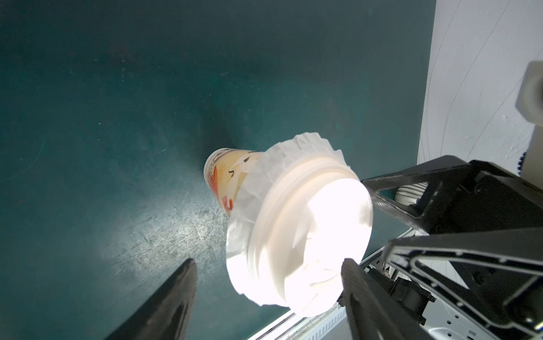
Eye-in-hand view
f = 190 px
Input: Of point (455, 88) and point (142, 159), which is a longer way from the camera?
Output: point (455, 88)
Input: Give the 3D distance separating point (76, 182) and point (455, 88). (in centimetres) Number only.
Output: 77.8
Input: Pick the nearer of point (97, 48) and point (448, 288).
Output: point (448, 288)
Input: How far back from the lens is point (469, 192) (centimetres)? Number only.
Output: 14.5
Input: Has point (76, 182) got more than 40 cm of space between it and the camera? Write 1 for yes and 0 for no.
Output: 0
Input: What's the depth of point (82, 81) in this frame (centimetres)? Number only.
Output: 17.5
